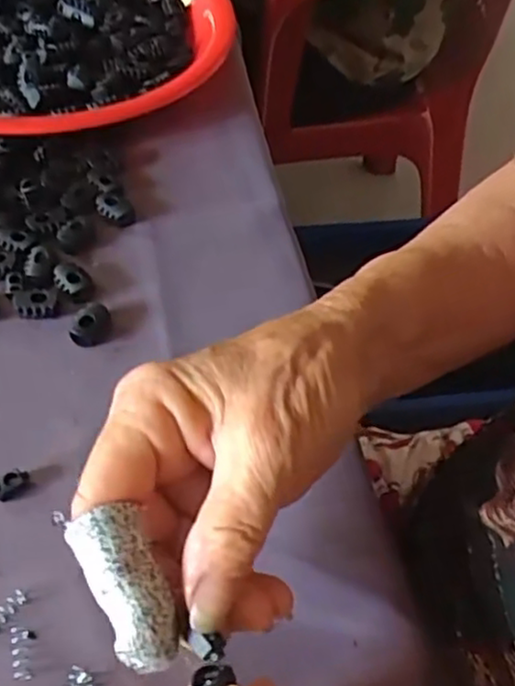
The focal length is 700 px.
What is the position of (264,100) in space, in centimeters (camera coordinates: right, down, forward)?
(0.6, -23.3, 70.1)

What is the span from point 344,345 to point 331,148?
600 millimetres

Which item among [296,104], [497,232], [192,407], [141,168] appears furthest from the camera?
[296,104]

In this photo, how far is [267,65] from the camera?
66.3 centimetres

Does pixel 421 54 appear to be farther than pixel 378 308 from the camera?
Yes

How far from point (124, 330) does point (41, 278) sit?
5.2cm

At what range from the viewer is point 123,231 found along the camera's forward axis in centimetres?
39.0

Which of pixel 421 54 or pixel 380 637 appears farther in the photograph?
pixel 421 54

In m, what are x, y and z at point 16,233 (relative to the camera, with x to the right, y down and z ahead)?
(-0.127, -0.057, 0.372)

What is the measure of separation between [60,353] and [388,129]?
55.2 cm

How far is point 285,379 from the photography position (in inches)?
8.66

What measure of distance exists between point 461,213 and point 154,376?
175mm

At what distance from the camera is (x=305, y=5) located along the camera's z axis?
0.606 meters

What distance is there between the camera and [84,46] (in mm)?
465

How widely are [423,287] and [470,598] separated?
0.481 feet

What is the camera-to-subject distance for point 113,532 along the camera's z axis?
0.651ft

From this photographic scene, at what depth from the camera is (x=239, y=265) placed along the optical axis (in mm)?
387

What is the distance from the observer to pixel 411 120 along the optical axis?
785 millimetres

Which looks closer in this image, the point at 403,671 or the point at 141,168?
the point at 403,671

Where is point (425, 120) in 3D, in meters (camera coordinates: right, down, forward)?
(0.182, -0.239, 0.792)

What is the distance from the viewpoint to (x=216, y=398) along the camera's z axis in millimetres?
218

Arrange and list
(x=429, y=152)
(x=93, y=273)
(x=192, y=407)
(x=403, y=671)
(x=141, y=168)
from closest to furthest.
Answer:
1. (x=192, y=407)
2. (x=403, y=671)
3. (x=93, y=273)
4. (x=141, y=168)
5. (x=429, y=152)

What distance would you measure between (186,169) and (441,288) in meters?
0.196
